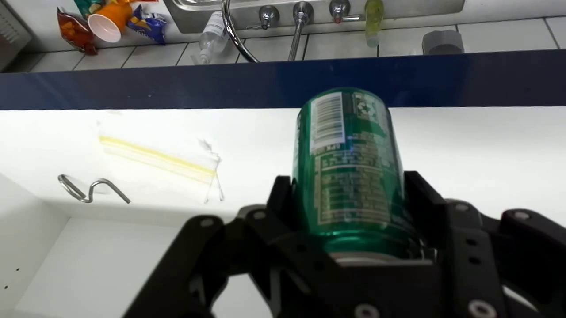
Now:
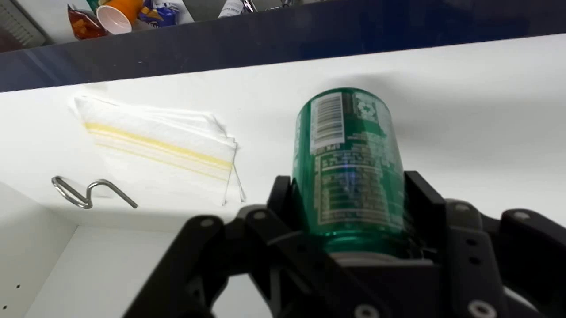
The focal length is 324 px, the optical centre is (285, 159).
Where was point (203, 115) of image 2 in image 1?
[195, 137]
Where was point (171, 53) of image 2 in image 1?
[174, 91]
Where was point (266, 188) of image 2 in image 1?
[241, 191]
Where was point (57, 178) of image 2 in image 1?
[62, 176]
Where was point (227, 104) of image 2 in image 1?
[214, 130]
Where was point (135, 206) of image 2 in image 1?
[128, 202]
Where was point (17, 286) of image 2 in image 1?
[17, 269]
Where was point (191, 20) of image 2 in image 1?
[177, 31]
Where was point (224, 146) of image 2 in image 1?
[209, 159]
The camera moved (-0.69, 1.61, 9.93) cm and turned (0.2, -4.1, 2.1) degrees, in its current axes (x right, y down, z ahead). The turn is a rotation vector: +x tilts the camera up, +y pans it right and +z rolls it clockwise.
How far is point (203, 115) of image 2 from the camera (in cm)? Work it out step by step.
Same point in image 1: (195, 137)
Lens distortion: small
Corrected for the turn = (195, 137) rotated by (-0.2, 4.1, -2.1) degrees = (219, 141)
Disparity in y = 141 - 115 = 26 px
Pixels from centre = 141 - 159 = -18 px
Depth = (focal length * move down - pixels from centre * move ahead) / disparity = (324 * 1.61 - (-18) * 9.93) / 26 = (521.64 - (-178.74)) / 26 = 700.38 / 26 = 26.9 cm
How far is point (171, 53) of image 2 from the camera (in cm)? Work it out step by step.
Same point in image 1: (174, 91)
Lens distortion: small
Corrected for the turn = (174, 91) rotated by (-0.2, 4.1, -2.1) degrees = (197, 97)
Disparity in y = 97 - 53 = 44 px
Pixels from centre = 97 - 159 = -62 px
Depth = (focal length * move down - pixels from centre * move ahead) / disparity = (324 * 1.61 - (-62) * 9.93) / 44 = (521.64 - (-615.66)) / 44 = 1137.3 / 44 = 25.8 cm
